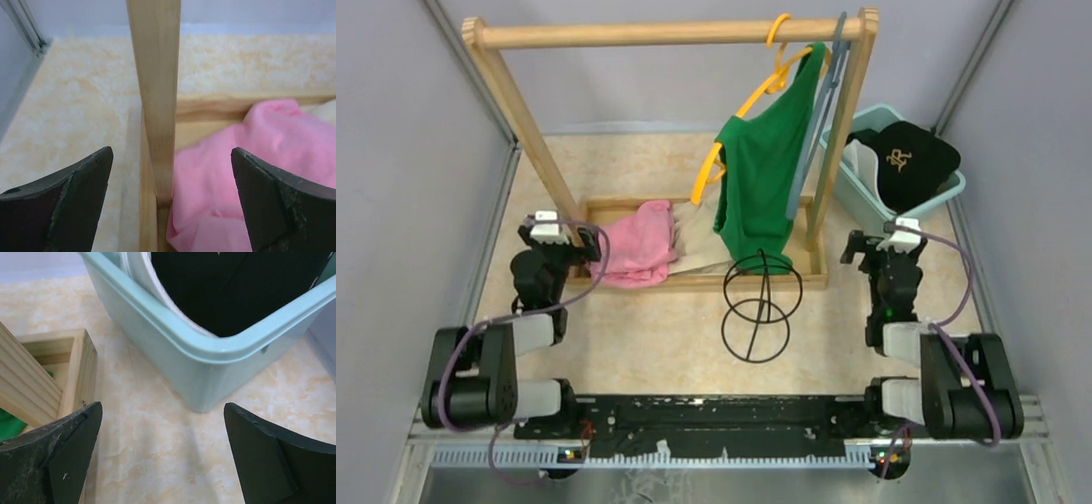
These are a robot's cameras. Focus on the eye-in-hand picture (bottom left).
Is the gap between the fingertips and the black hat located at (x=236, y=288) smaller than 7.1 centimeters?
no
